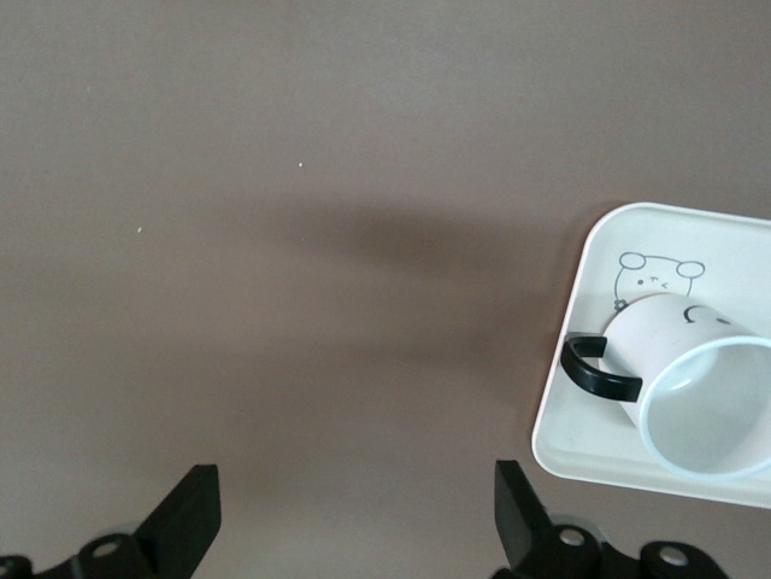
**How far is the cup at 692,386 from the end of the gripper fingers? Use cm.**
The separation between the fingertips and the cup at 692,386 measures 29.7 centimetres.

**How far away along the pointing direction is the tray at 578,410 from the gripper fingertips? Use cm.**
The tray at 578,410 lies ahead of the gripper tips, along the gripper axis, by 19.1 centimetres.

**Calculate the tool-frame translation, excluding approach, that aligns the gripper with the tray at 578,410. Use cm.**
Aligning the claw with the tray at 578,410 in the gripper frame takes 15.6 centimetres right and 4.4 centimetres down.

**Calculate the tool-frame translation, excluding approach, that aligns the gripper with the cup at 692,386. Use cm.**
Aligning the claw with the cup at 692,386 in the gripper frame takes 23.6 centimetres right and 2.2 centimetres down.

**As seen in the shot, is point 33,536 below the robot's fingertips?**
Yes.

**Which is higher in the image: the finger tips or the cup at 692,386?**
The cup at 692,386 is higher in the image.

